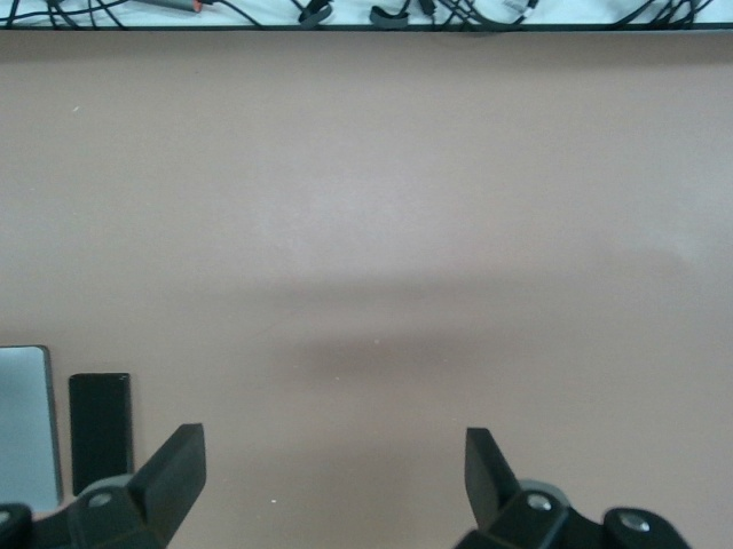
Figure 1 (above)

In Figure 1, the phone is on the left.
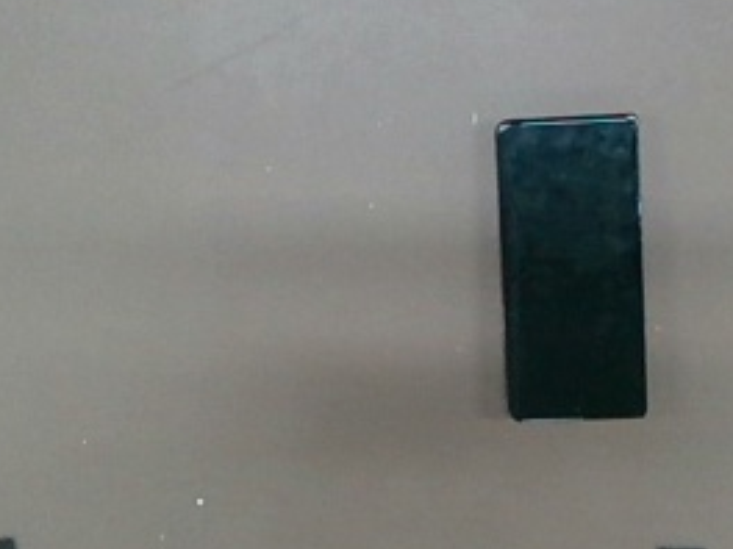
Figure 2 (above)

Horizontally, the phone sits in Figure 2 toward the right.
